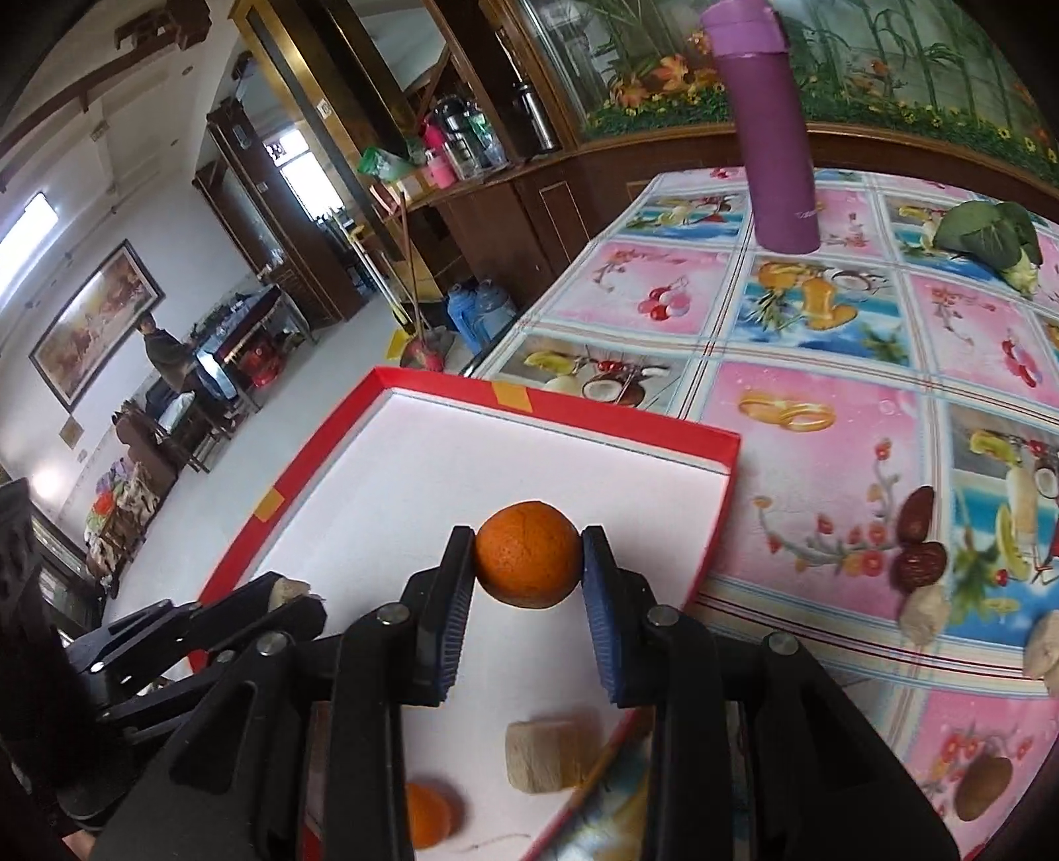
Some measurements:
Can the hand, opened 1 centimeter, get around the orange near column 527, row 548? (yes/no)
no
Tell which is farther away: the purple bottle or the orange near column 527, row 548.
the purple bottle
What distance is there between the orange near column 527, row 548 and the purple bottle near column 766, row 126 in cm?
about 33.1 centimeters
